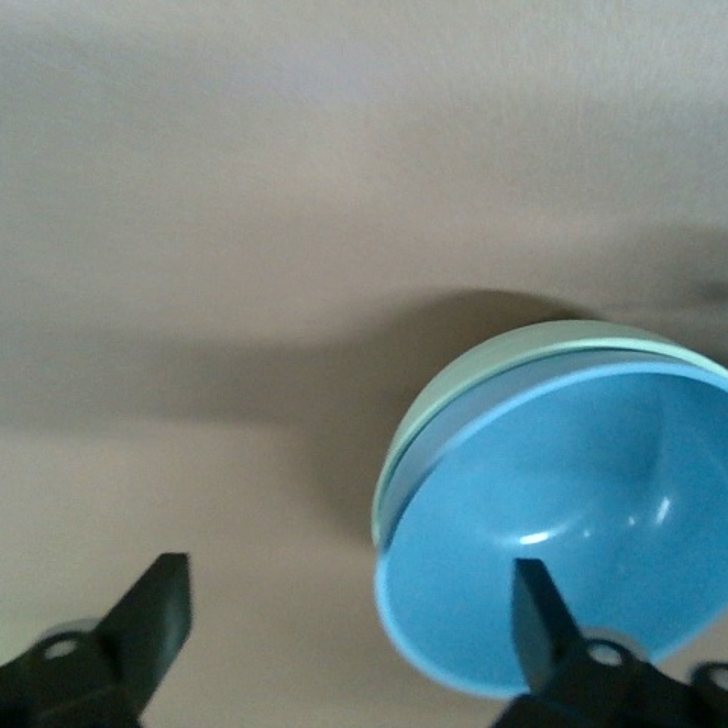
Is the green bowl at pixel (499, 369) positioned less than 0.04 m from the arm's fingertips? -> No.
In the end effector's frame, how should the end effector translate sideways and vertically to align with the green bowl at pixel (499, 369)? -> Right 0.043 m, up 0.061 m.
